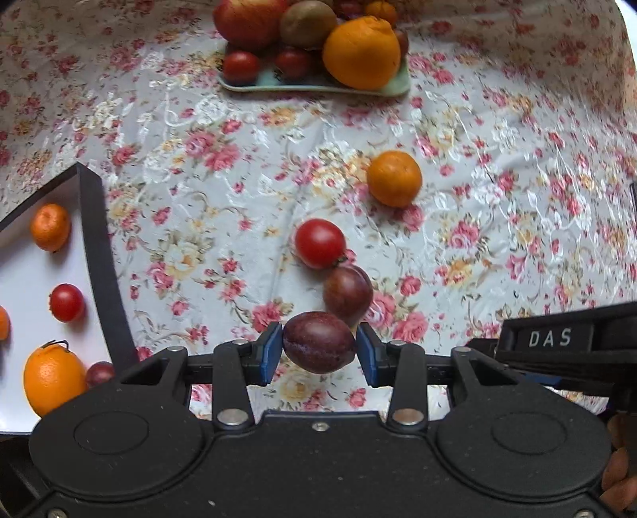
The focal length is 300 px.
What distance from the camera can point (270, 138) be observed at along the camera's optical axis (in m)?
0.232

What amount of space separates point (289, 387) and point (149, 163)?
0.725 ft

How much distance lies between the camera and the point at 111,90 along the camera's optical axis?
0.237 metres

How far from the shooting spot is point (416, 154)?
0.778 ft

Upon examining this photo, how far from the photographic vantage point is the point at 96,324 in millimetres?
194

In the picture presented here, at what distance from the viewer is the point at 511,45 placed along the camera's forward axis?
24.9cm

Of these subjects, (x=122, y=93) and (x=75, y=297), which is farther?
(x=122, y=93)

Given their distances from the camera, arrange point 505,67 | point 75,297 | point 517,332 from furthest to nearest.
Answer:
1. point 505,67
2. point 75,297
3. point 517,332

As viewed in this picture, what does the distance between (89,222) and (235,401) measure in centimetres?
20.6

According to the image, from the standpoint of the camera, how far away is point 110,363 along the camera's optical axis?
0.182 meters

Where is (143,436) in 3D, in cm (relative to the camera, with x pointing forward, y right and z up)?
(4.7, -3.8, -3.8)

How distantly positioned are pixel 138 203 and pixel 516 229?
338 millimetres

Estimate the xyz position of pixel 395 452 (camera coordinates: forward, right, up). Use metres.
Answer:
(0.049, 0.015, -0.038)

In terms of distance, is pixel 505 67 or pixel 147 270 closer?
pixel 147 270

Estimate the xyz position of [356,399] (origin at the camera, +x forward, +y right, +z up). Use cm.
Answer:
(20.2, 2.6, -10.3)

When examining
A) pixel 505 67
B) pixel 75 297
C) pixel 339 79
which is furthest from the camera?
pixel 505 67

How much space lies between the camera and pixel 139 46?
241mm

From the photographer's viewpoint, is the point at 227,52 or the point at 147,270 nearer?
the point at 147,270

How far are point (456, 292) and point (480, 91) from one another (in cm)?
22.9

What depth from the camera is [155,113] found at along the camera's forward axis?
23.2cm

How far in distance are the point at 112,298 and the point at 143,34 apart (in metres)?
0.317

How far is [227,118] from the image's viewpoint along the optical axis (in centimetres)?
23.4

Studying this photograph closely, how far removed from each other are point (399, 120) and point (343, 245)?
135mm
